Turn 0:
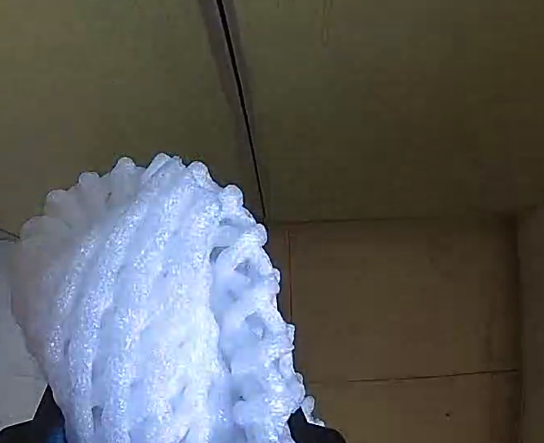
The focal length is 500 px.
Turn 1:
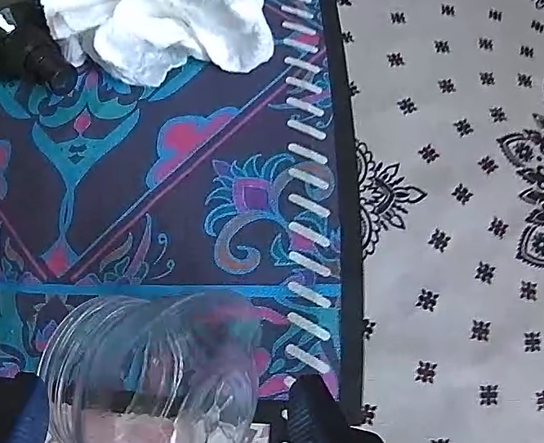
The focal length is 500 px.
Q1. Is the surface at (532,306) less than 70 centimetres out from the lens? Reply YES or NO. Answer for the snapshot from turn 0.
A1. YES

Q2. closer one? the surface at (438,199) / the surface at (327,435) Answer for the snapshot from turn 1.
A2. The surface at (327,435) is the nearer one.

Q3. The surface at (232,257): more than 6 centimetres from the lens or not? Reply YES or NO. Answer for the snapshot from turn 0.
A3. YES

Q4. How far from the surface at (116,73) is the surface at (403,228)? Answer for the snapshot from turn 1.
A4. I'd say 11.9 centimetres.

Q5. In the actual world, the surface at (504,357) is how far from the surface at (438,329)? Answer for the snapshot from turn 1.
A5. Somewhere around 2.4 centimetres.

